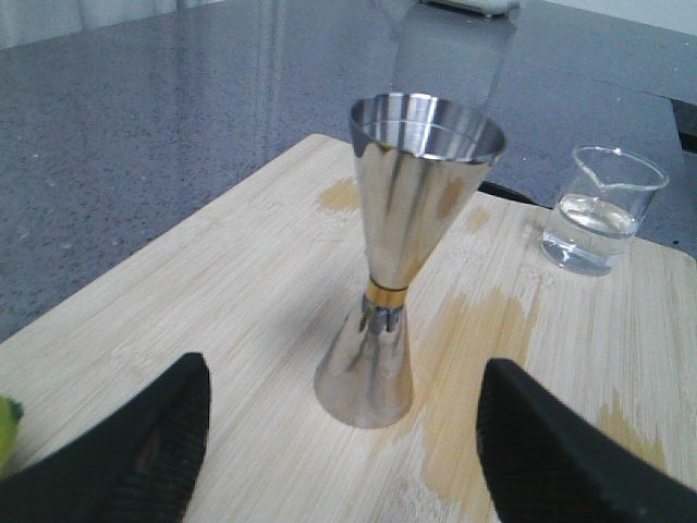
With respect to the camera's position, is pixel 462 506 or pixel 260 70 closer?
pixel 462 506

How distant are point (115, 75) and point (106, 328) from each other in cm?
34.8

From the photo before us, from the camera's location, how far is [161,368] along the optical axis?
0.702 feet

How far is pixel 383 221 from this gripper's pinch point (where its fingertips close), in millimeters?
62

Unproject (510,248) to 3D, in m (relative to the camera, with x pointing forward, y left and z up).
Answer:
(0.327, -0.098, -0.006)

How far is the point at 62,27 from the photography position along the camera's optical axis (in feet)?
1.855

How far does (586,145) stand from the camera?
0.537 metres

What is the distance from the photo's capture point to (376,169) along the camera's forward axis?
0.155m

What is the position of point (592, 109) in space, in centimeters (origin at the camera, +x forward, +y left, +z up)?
(63.4, -28.6, 15.2)

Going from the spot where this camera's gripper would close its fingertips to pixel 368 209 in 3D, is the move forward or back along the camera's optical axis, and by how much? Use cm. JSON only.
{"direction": "forward", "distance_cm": 5.2}

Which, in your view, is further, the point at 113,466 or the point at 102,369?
the point at 102,369

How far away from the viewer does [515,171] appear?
46.1 cm

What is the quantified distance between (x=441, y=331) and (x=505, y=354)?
31mm

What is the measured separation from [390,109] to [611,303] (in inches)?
7.70

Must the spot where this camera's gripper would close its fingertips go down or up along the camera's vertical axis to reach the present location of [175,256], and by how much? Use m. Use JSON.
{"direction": "up", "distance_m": 0.024}

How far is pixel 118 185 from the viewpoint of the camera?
349mm

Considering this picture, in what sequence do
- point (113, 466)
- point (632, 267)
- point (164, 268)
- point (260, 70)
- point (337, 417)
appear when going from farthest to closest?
1. point (260, 70)
2. point (632, 267)
3. point (164, 268)
4. point (337, 417)
5. point (113, 466)

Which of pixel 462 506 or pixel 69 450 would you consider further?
pixel 462 506

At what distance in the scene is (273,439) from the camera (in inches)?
7.69

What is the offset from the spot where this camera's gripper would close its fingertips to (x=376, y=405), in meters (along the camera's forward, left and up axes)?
(0.094, -0.011, -0.032)

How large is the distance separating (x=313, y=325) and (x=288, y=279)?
1.34 inches

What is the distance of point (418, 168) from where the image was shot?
5.71 inches

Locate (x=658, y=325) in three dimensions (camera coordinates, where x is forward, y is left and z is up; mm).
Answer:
(285, -162, -45)

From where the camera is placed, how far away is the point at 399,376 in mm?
212

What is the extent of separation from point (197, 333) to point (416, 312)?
0.343ft

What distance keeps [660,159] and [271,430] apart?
0.501 m

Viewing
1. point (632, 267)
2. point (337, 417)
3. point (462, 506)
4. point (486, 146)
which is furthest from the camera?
point (632, 267)
